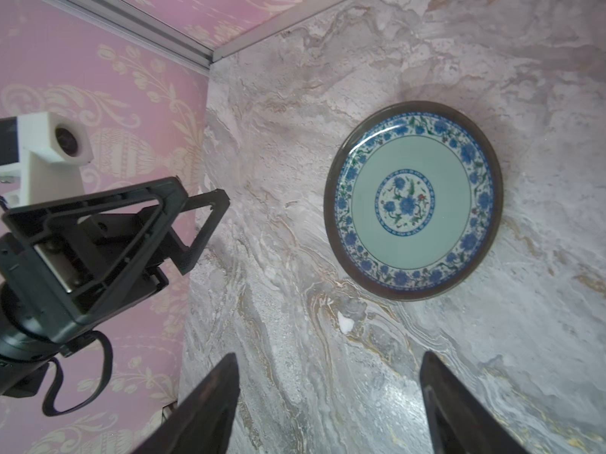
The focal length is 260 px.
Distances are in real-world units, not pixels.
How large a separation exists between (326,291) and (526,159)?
0.666 ft

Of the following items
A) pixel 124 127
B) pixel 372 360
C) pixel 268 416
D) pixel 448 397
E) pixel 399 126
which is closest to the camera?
pixel 448 397

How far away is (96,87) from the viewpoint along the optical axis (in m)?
0.46

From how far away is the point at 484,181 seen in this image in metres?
0.16

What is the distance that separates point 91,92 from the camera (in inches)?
17.82

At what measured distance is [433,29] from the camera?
0.656 ft

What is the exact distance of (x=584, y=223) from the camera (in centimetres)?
13.5

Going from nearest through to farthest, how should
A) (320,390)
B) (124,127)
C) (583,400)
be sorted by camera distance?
(583,400)
(320,390)
(124,127)

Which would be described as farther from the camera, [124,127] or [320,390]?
[124,127]

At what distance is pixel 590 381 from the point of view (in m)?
0.13

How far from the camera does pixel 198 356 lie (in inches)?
19.67

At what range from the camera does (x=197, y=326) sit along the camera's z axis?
0.51m

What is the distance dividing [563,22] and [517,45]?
0.02m

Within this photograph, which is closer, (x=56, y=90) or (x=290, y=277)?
(x=290, y=277)

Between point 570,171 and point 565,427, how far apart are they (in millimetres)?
145

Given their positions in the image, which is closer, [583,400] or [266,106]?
[583,400]

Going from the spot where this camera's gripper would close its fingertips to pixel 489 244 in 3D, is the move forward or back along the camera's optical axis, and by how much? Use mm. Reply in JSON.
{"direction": "forward", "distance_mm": 60}

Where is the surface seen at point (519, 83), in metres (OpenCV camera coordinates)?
(0.147, -0.091, 0.158)

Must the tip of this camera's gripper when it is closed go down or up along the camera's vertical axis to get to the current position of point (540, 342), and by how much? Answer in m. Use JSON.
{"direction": "down", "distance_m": 0.021}

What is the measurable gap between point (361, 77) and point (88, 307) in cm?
27.0

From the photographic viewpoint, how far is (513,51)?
16.0cm

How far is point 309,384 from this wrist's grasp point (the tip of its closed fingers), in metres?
0.23

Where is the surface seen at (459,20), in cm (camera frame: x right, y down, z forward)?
(12.3, -15.1, 18.5)

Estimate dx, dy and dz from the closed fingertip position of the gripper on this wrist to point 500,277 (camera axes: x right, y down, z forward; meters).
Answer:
(0.128, -0.015, 0.070)

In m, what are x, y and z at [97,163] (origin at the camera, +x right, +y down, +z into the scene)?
(-0.349, -0.103, 0.475)

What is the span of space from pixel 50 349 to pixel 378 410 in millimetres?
254

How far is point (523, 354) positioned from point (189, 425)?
0.643ft
